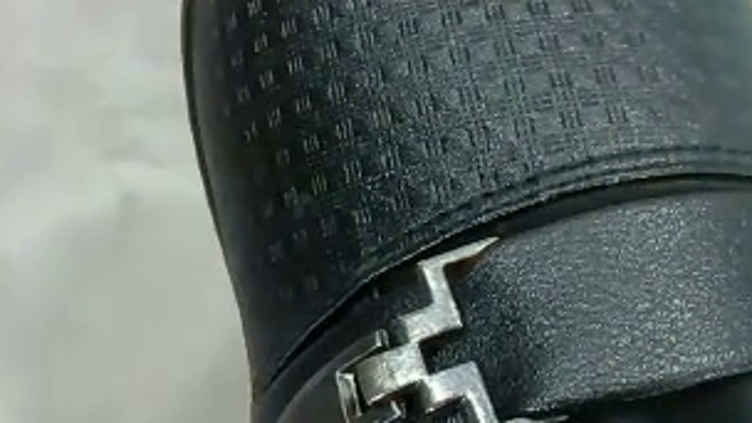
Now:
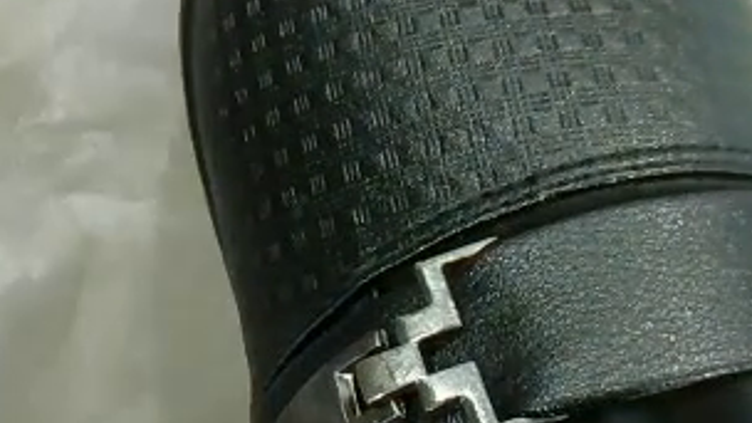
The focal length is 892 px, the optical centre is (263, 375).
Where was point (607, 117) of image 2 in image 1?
moved
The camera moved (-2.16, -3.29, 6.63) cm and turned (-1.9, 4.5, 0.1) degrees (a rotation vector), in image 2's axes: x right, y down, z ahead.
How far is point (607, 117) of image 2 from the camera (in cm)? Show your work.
Match in image 1: it moved, so can't triangulate
Estimated depth ≈ 9.6 cm
